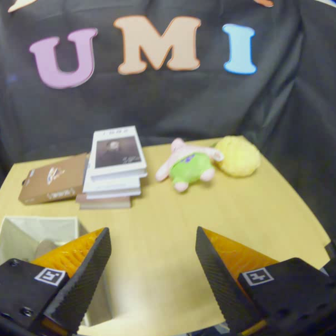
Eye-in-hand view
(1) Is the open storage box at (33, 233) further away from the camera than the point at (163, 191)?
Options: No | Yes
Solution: No
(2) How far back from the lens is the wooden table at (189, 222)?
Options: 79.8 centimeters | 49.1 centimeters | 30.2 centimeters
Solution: 49.1 centimeters
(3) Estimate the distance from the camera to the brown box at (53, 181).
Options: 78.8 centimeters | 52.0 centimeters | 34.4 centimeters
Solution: 52.0 centimeters
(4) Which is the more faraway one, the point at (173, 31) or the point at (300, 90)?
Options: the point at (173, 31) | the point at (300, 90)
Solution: the point at (300, 90)
